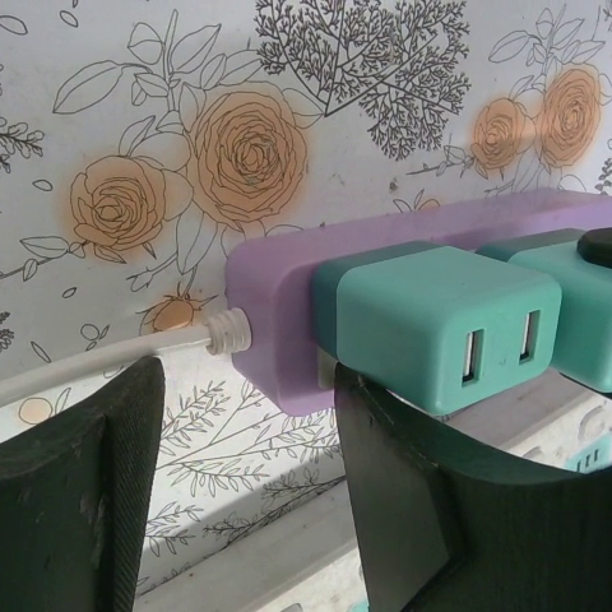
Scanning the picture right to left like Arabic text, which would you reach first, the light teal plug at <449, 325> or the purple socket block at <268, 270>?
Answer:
The light teal plug
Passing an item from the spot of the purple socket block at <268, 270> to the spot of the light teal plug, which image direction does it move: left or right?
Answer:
Right
